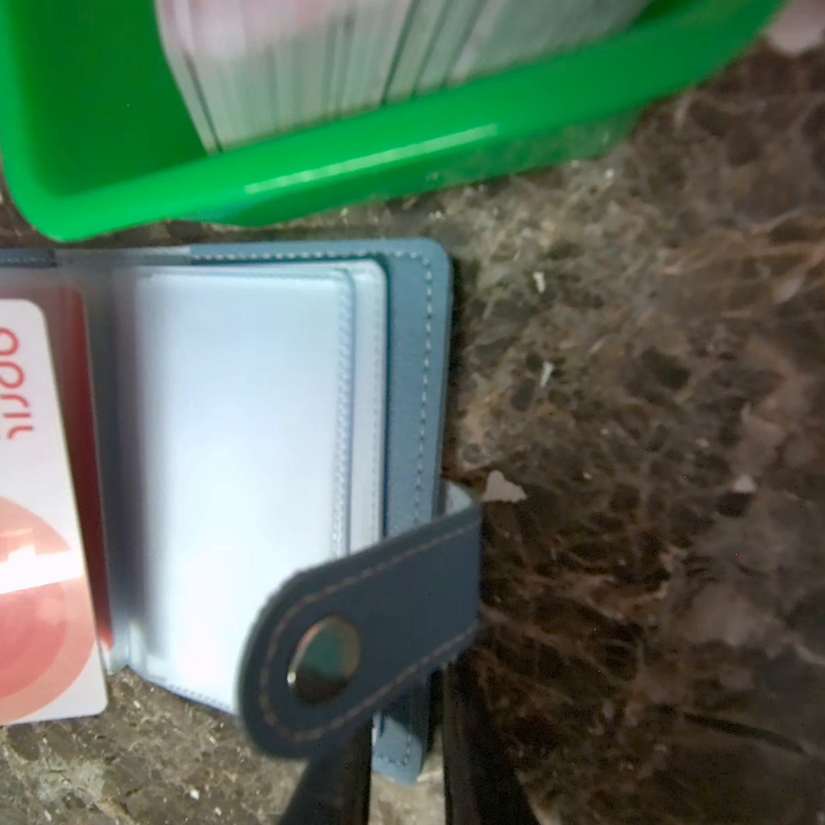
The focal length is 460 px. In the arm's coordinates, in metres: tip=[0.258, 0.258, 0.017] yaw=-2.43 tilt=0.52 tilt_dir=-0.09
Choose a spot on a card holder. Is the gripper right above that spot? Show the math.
Card holder: pixel (403, 603)
Spot straight below the gripper: (408, 684)
Error right in the image ≈ 0.010 m
Error up in the image ≈ 0.030 m
Image right, in the arm's axes = (cos(yaw), sin(yaw)) = (cos(-2.43), sin(-2.43)) = (-0.757, -0.653)
Image up, in the arm's axes = (-sin(yaw), cos(yaw)) = (0.653, -0.757)
Move = error right × image right + error up × image up = 0.010 × (-0.757, -0.653) + 0.030 × (0.653, -0.757) = (0.012, -0.029) m
Goal = tip + move = (0.258, 0.258) + (0.012, -0.029) = (0.270, 0.229) m
Distance to move = √(0.012² + (-0.029)²) = 0.031 m
Lined up (within 0.02 m)? 0.031 ≥ 0.02, so no
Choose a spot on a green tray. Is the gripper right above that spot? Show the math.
Green tray: pixel (104, 161)
Spot straight below the gripper: (408, 684)
Error right in the image ≈ -0.040 m
Error up in the image ≈ 0.091 m
Image right, in the arm's axes = (cos(yaw), sin(yaw)) = (cos(-2.43), sin(-2.43)) = (-0.757, -0.653)
Image up, in the arm's axes = (-sin(yaw), cos(yaw)) = (0.653, -0.757)
Move = error right × image right + error up × image up = -0.040 × (-0.757, -0.653) + 0.091 × (0.653, -0.757) = (0.090, -0.043) m
Goal = tip + move = (0.258, 0.258) + (0.090, -0.043) = (0.348, 0.215) m
Distance to move = √(0.090² + (-0.043)²) = 0.100 m
Lined up (within 0.02 m)? 0.100 ≥ 0.02, so no
